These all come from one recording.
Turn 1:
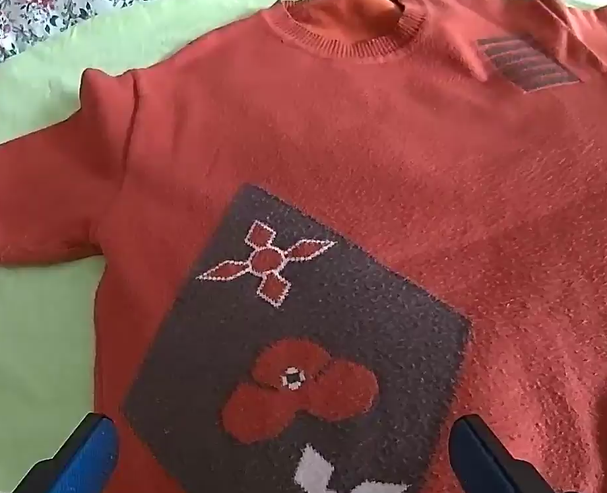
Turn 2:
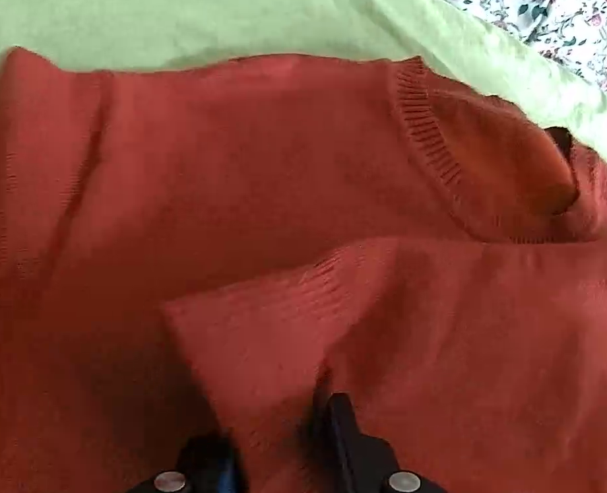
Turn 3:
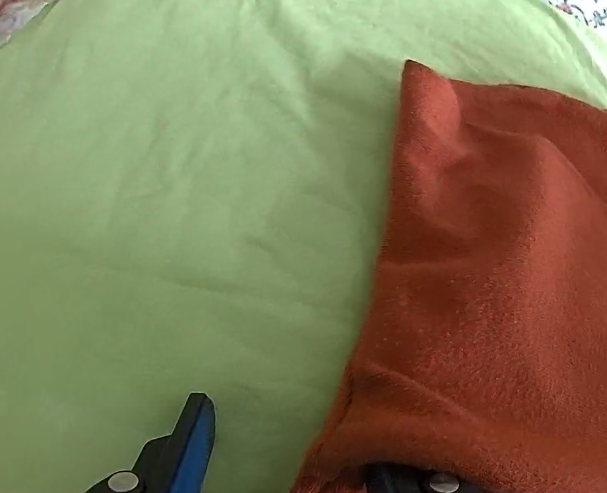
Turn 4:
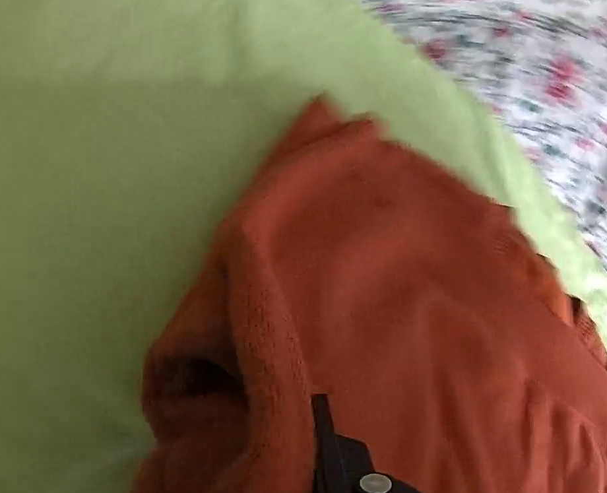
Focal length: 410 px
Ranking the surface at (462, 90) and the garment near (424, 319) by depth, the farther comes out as the surface at (462, 90).
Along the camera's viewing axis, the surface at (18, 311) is 124 mm out.
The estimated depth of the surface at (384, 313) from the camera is 208 mm.
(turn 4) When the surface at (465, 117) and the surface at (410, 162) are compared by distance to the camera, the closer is the surface at (410, 162).
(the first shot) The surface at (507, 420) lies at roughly 164 mm from the camera.
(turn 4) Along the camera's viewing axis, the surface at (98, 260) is 152 mm out.
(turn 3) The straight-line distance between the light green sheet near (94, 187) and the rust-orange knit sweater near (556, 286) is 211 mm.
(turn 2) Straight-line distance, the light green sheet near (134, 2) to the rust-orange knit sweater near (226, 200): 179 mm.
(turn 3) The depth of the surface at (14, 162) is 180 mm.
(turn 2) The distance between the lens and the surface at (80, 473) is 99 mm.
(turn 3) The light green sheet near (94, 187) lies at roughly 173 mm from the camera.
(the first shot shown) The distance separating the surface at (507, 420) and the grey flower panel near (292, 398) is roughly 107 mm.
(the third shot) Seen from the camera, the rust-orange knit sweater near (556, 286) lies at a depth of 148 mm.
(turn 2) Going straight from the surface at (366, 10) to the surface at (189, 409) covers 284 mm.
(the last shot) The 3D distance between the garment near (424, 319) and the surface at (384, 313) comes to 31 mm.
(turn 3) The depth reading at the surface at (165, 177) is 178 mm.
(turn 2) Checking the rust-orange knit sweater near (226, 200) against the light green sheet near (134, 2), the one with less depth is the rust-orange knit sweater.
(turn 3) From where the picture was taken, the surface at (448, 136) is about 195 mm away.
